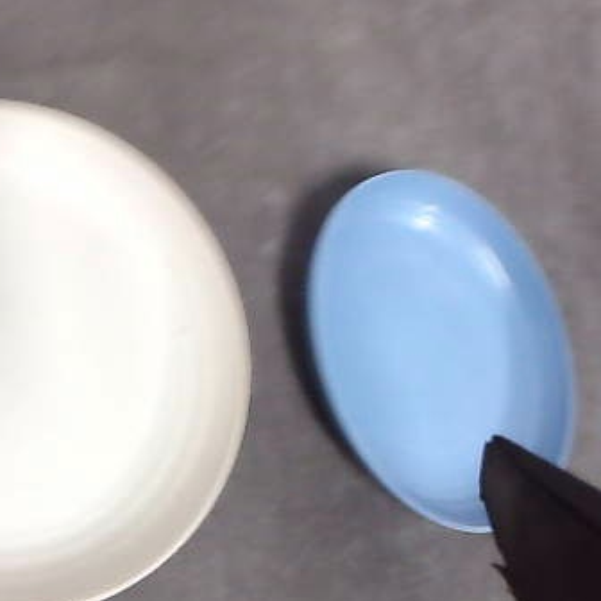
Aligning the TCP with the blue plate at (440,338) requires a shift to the right.
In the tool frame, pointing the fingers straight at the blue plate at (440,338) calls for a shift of 14.7 centimeters right and 13.2 centimeters down.
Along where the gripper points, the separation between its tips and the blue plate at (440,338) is 32.4 centimeters.
